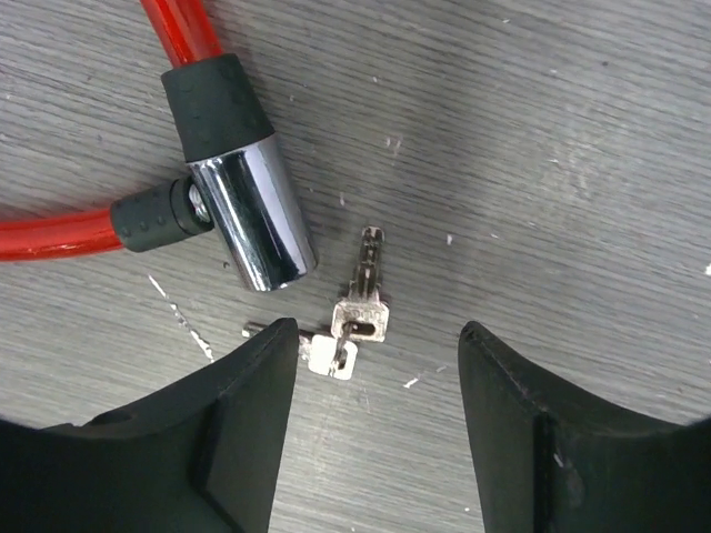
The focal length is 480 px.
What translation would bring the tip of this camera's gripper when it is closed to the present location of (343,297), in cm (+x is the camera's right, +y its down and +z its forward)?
(-1.0, -1.0, 1.1)

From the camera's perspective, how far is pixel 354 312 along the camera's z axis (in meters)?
0.162

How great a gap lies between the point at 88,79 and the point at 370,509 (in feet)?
0.625

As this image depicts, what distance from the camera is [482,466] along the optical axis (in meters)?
0.113

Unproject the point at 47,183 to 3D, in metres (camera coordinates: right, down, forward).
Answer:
(-0.097, -0.026, 0.157)

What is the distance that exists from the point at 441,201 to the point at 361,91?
0.125 ft

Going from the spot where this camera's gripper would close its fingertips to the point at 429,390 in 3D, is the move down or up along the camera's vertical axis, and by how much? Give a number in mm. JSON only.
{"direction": "down", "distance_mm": 25}

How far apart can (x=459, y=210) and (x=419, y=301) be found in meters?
0.034

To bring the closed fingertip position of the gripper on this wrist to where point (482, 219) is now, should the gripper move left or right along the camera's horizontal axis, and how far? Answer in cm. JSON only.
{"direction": "right", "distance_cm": 3.2}

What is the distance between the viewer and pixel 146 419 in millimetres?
75

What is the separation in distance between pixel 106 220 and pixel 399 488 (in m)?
0.150

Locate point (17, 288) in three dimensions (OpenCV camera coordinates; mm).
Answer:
(-121, 8, 178)

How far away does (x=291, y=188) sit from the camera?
132 millimetres

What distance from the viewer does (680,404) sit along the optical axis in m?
0.161

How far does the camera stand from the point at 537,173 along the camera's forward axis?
0.437 feet

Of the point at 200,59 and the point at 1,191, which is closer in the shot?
the point at 200,59

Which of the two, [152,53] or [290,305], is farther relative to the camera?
[290,305]

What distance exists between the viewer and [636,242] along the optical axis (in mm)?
138

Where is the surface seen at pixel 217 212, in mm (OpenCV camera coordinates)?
(-36, -14, 128)

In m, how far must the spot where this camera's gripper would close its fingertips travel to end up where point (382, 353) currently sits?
0.023

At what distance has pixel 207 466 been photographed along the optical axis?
3.02 inches

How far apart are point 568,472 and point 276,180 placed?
9.6cm

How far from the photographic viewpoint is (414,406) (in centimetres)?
17.7

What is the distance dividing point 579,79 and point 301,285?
0.332 ft

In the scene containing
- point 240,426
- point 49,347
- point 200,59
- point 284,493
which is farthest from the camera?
point 284,493

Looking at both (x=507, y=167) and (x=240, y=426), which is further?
(x=507, y=167)

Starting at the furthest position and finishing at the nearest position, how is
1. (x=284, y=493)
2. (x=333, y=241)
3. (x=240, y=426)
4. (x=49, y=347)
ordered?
(x=284, y=493)
(x=49, y=347)
(x=333, y=241)
(x=240, y=426)
